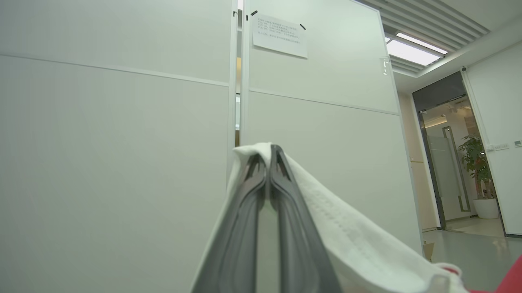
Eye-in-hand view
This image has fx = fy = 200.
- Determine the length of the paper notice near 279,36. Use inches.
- I'd say 12.0 inches.
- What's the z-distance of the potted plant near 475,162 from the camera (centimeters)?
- Roughly 340.4 centimeters from the viewpoint.
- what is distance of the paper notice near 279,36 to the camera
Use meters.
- Around 1.020 meters.
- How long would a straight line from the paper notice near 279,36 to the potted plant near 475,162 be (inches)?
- Looks like 179.6 inches.
